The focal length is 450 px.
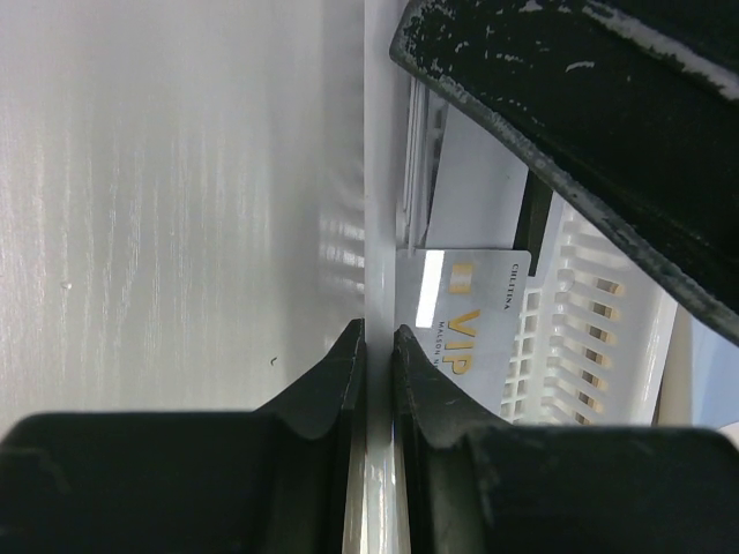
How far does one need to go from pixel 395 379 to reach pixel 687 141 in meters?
0.080

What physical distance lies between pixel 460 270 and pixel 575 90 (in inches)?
3.63

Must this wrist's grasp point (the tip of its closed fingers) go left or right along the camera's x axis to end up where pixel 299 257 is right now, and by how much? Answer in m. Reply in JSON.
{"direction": "left", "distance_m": 0.025}

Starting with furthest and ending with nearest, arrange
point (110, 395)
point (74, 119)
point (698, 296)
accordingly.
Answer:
point (110, 395) > point (74, 119) > point (698, 296)

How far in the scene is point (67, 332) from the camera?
125 millimetres

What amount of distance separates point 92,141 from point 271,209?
4.9cm

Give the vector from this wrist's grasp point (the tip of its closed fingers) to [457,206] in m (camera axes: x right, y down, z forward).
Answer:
(0.027, -0.044, 0.005)

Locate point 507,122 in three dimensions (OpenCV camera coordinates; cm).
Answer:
(2.4, -2.8, 8.1)

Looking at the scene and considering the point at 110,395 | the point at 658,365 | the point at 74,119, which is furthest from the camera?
the point at 658,365

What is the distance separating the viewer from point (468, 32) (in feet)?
0.273

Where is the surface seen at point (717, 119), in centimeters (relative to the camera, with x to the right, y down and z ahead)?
(4.9, -2.3, 6.3)

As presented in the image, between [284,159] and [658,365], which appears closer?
[284,159]

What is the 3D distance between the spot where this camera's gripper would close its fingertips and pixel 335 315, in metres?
0.017

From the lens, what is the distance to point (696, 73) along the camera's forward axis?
0.063 meters

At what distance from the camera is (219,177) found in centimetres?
13.0

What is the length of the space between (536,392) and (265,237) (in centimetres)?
14.1

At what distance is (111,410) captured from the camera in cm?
13.5

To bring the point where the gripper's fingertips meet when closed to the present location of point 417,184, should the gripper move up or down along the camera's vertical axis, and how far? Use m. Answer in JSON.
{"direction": "up", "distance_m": 0.049}

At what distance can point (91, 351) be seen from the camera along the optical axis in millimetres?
129

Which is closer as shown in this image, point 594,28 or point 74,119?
point 594,28

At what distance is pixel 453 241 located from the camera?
15.8 centimetres

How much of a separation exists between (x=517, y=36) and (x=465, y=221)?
0.083m

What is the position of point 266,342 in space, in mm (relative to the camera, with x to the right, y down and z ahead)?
(-36, 21, 148)

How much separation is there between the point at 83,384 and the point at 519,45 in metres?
0.141

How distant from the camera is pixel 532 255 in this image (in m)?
0.177

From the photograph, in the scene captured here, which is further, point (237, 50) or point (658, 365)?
point (658, 365)

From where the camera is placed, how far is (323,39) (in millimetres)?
132
